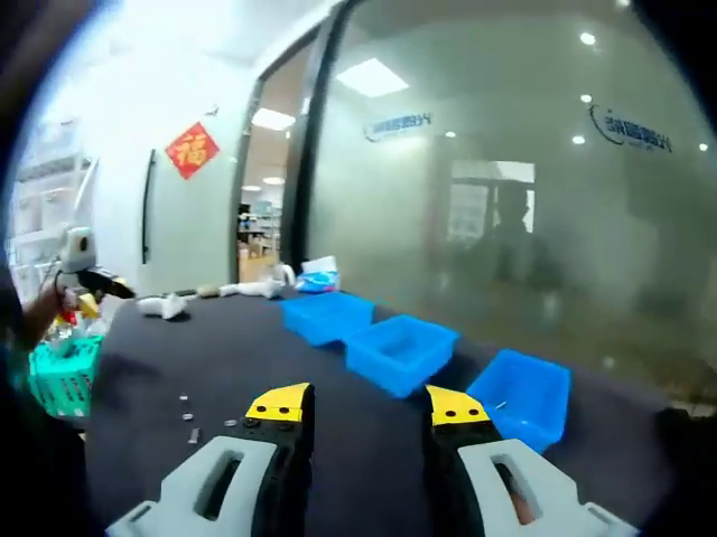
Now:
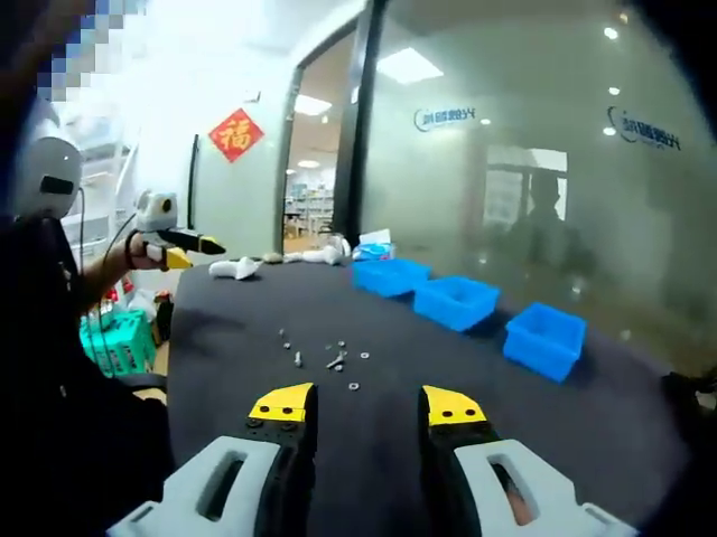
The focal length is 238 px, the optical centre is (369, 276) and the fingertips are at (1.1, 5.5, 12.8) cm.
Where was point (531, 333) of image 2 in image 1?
[502, 396]
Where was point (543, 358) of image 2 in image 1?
[522, 432]
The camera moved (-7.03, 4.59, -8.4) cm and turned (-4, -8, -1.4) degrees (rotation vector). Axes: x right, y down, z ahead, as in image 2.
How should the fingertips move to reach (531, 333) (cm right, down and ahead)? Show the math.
Same point in image 1: (502, 396)
Lens distortion: too large to triangulate
Depth by eye ≈ 26.0 cm
Right of the camera ≈ 21.9 cm
Down from the camera ≈ 7.8 cm
Offset = (right, down, depth) - fingertips = (21.9, 7.8, 26.0) - (1.1, 5.5, 12.8) = (20.8, 2.3, 13.2) cm
Between the fingers? no
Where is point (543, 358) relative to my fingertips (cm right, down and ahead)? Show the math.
Same point in image 1: (522, 432)
Lens distortion: too large to triangulate
Depth by eye ≈ 24.1 cm
Right of the camera ≈ 23.3 cm
Down from the camera ≈ 11.0 cm
Offset = (right, down, depth) - fingertips = (23.3, 11.0, 24.1) - (1.1, 5.5, 12.8) = (22.2, 5.5, 11.3) cm
Between the fingers? no
